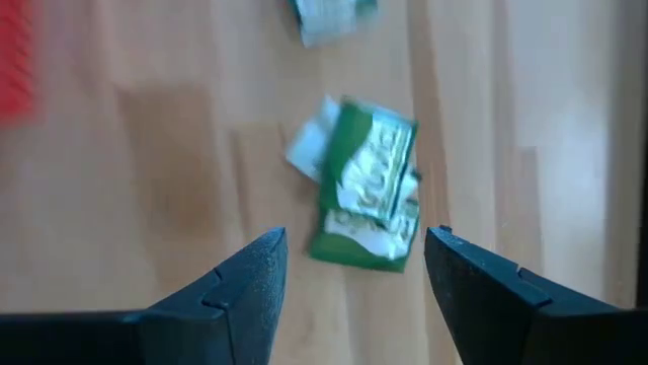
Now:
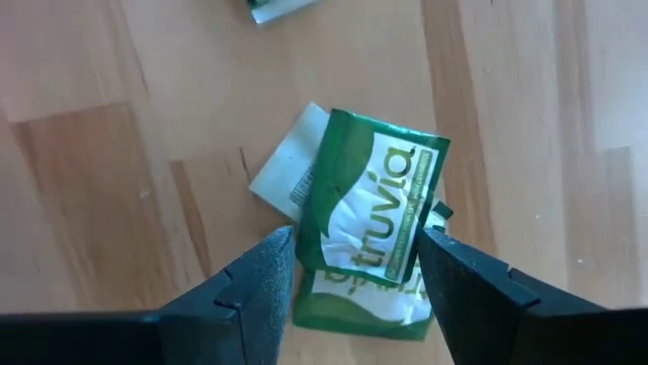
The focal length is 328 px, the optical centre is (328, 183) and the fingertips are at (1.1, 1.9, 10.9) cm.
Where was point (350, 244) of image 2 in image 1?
[356, 192]
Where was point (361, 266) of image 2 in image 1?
[363, 207]
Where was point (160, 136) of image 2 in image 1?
[224, 111]
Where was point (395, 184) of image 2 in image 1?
[386, 151]
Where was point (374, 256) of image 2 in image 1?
[371, 200]
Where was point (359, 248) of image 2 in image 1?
[362, 195]
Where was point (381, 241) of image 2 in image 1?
[376, 190]
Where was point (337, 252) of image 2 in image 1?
[347, 197]
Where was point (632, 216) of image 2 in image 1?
[538, 197]
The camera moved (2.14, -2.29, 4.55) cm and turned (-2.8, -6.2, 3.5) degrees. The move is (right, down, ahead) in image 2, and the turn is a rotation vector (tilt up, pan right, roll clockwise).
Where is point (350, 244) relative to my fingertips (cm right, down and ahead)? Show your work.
In image 1: (356, 192)
Lens distortion: small
Without the rotation = (356, 192) rotated by (2.8, 6.2, -3.5) degrees = (392, 173)
Parallax in y = 173 - 244 = -71 px
Pixels from centre = 173 - 183 = -10 px
Depth = (focal length × move down - pixels from centre × move ahead) / parallax = (328 × (-2.29) - (-10) × 4.55) / (-71) = (-751.12 - (-45.5)) / (-71) = -705.62 / (-71) = 9.9 cm
Right of the camera = (x - centre x) × depth / focal length = (350 - 328) × 9.9 / 328 = 0.7 cm
Down from the camera = (y - centre y) × depth / focal length = (244 - 183) × 9.9 / 328 = 1.8 cm
Offset = (right, down, depth) - fingertips = (0.7, 1.8, 9.9) - (1.1, 1.9, 10.9) = (-0.4, -0.1, -1.0) cm
Between the fingers? yes
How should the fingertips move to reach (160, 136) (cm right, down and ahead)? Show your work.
In image 1: (224, 111)
Lens distortion: small
Without the rotation = (224, 111) rotated by (2.8, 6.2, -3.5) degrees = (256, 102)
Parallax in x = 256 - 160 = 96 px
Pixels from centre = 256 - 328 = -72 px
Depth = (focal length × move right - pixels from centre × move ahead) / parallax = (328 × 2.14 - (-72) × 4.55) / 96 = (701.92 - (-327.6)) / 96 = 1029.52 / 96 = 10.7 cm
Right of the camera = (x - centre x) × depth / focal length = (160 - 328) × 10.7 / 328 = -5.5 cm
Down from the camera = (y - centre y) × depth / focal length = (136 - 183) × 10.7 / 328 = -1.5 cm
Offset = (right, down, depth) - fingertips = (-5.5, -1.5, 10.7) - (1.1, 1.9, 10.9) = (-6.6, -3.4, -0.2) cm
Between the fingers? no
